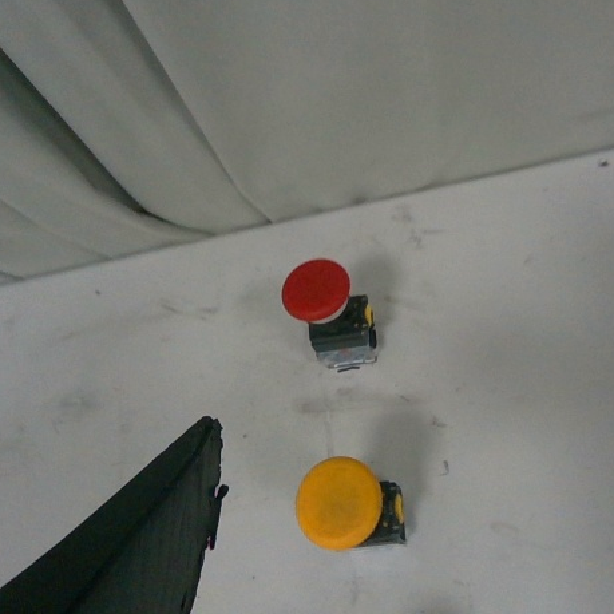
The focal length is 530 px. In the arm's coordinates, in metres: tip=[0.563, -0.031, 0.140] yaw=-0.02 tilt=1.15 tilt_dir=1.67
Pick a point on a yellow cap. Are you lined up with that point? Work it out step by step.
Yellow cap: pixel (339, 499)
Going straight down, the gripper lands at: (487, 578)
Offset right in the image: about -0.055 m
Offset up in the image: about 0.022 m
Image right, in the arm's axes = (cos(yaw), sin(yaw)) = (cos(-0.02), sin(-0.02)) = (1.000, -0.020)
Image up, in the arm's axes = (-sin(yaw), cos(yaw)) = (0.020, 1.000)
Move = offset right * image right + offset up * image up = -0.055 * (1.000, -0.020) + 0.022 * (0.020, 1.000) = (-0.055, 0.023) m
New position = tip + move = (0.563, -0.031) + (-0.055, 0.023) = (0.508, -0.008) m
Distance to move = sqrt((-0.055)^2 + 0.023^2) = 0.060 m
Lined up (within 0.02 m)? 0.060 >= 0.02, so no
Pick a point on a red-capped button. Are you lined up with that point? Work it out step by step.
Red-capped button: pixel (315, 292)
Going straight down, the gripper lands at: (487, 578)
Offset right in the image: about -0.073 m
Offset up in the image: about 0.128 m
Image right, in the arm's axes = (cos(yaw), sin(yaw)) = (cos(-0.02), sin(-0.02)) = (1.000, -0.020)
Image up, in the arm's axes = (-sin(yaw), cos(yaw)) = (0.020, 1.000)
Move = offset right * image right + offset up * image up = -0.073 * (1.000, -0.020) + 0.128 * (0.020, 1.000) = (-0.070, 0.129) m
New position = tip + move = (0.563, -0.031) + (-0.070, 0.129) = (0.493, 0.098) m
Distance to move = sqrt((-0.070)^2 + 0.129^2) = 0.147 m
Lined up (within 0.02 m)? 0.147 >= 0.02, so no
